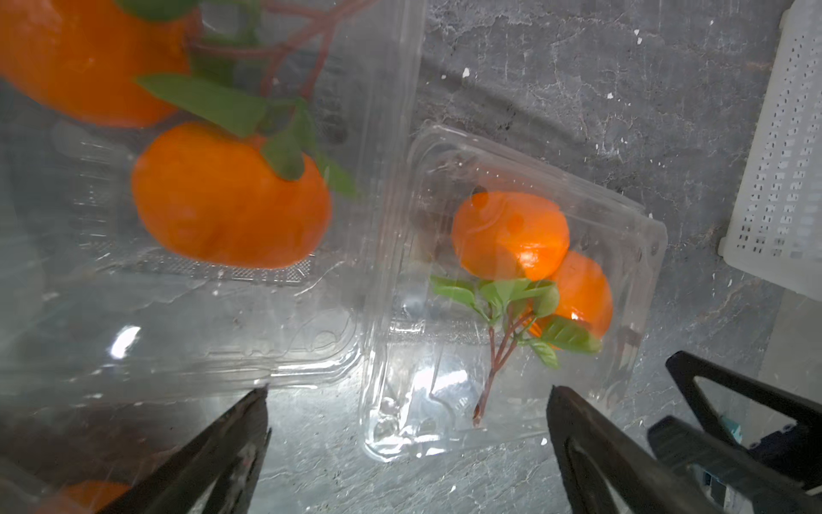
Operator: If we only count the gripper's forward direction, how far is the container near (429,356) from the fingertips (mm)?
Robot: About 87 millimetres.
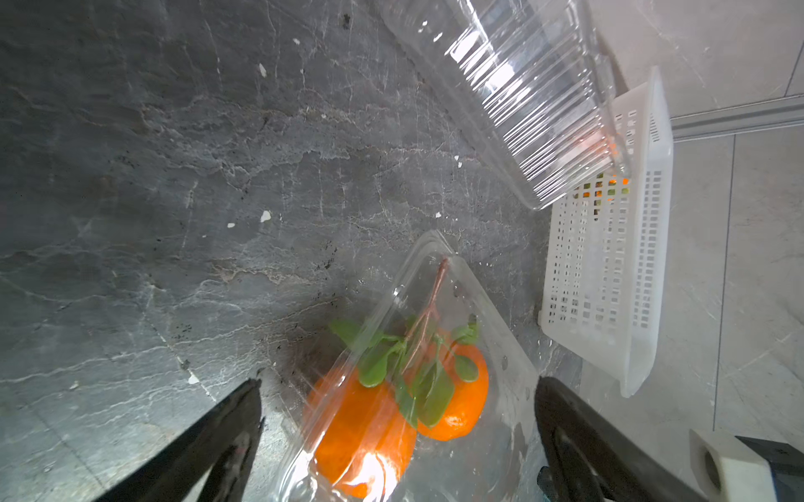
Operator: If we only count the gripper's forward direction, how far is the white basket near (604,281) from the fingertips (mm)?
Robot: About 203 millimetres.
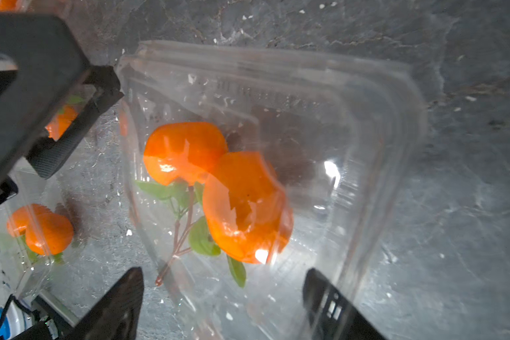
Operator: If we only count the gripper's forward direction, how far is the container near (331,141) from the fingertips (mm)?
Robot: About 85 millimetres.
